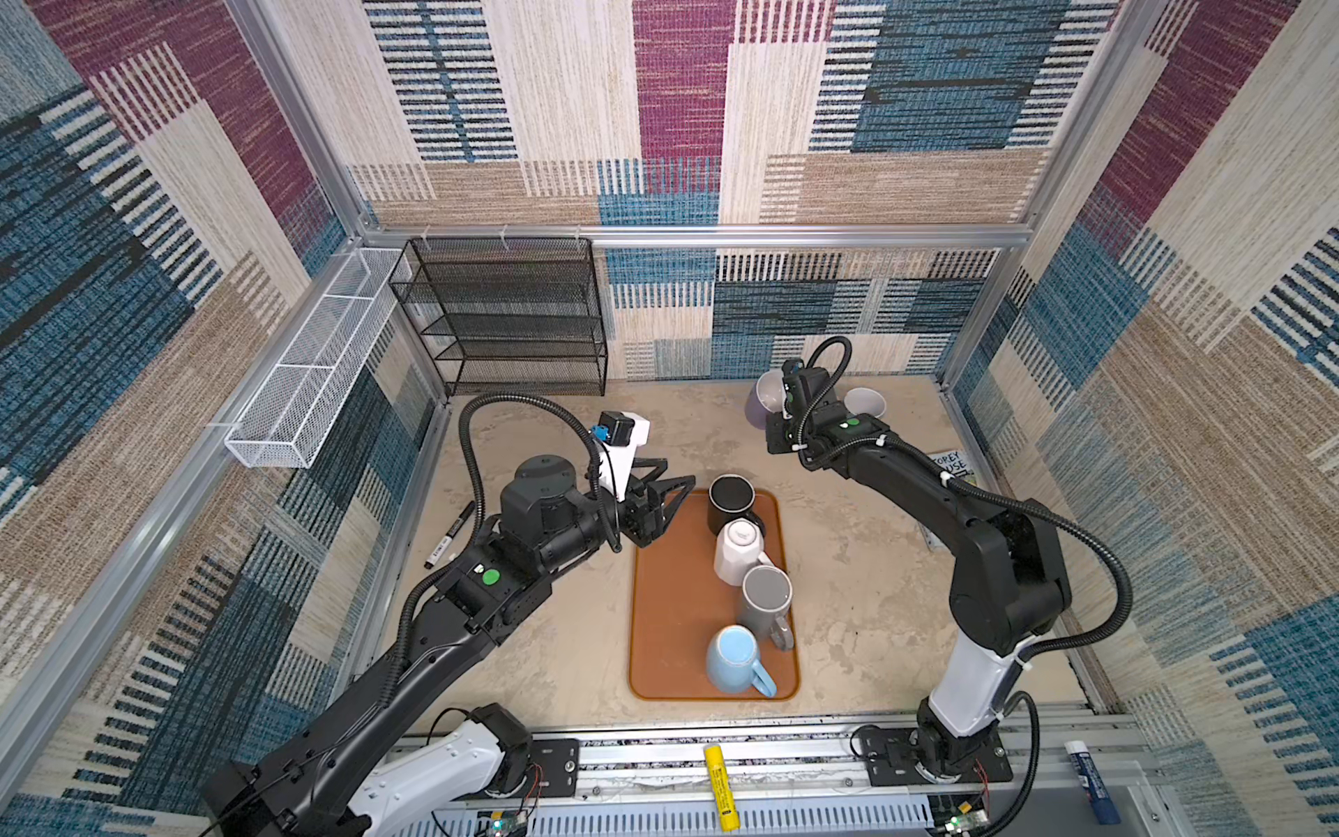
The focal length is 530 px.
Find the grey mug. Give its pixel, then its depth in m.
(767, 591), 0.793 m
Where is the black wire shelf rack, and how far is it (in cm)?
(476, 304), 110.6 cm
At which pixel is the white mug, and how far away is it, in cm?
(740, 542), 84.8 cm
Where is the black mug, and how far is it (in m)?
(731, 495), 0.922 m
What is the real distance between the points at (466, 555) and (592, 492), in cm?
13.7
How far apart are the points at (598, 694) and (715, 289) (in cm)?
77.9
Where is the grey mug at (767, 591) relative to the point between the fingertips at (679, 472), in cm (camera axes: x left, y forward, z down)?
-13.3, 13.6, 18.7
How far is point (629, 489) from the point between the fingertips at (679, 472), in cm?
9.6
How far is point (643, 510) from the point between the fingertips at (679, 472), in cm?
10.8
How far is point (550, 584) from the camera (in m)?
0.519
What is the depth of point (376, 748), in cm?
42.3
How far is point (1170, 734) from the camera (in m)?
0.729
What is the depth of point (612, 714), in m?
0.797
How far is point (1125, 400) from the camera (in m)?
0.778
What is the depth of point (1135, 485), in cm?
76.7
